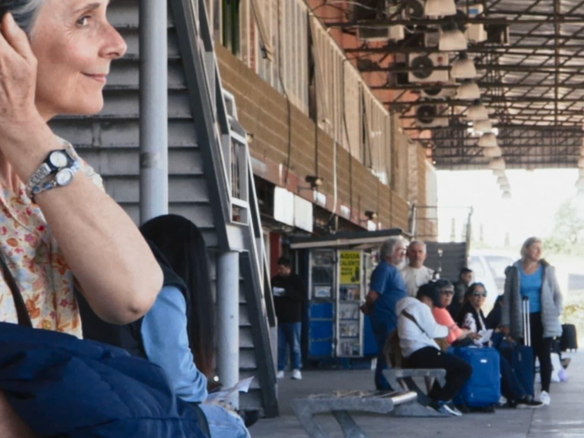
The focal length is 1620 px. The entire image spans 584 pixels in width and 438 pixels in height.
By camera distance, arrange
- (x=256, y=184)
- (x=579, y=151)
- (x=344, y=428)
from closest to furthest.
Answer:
(x=344, y=428)
(x=256, y=184)
(x=579, y=151)

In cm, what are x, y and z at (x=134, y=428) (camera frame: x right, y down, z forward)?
(-21, 28, 221)

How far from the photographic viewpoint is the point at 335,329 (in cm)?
2849

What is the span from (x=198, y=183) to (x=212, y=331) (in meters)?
5.74

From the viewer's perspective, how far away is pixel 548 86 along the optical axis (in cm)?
4928

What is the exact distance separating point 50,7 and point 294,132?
2471cm

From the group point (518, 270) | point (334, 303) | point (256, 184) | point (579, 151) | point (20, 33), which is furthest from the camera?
point (579, 151)

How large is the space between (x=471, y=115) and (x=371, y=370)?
58.6 feet

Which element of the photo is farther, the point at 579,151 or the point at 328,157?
the point at 579,151

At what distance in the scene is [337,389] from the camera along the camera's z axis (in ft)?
64.3

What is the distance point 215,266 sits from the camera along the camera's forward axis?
12039 millimetres

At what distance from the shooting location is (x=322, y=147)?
102ft

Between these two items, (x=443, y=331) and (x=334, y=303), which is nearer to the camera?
(x=443, y=331)

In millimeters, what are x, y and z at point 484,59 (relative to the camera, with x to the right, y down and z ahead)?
(5337, -4419, 44756)

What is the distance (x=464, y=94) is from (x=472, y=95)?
11.7 inches

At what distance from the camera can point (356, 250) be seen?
96.1 feet

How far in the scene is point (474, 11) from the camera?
34.4m

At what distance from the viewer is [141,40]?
419 inches

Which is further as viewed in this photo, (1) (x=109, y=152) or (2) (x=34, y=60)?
(1) (x=109, y=152)

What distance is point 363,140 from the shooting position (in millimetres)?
38979

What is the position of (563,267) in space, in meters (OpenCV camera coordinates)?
(11.47, 2.05, 67.97)

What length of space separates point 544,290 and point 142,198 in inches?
311

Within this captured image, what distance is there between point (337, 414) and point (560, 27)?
33448 millimetres
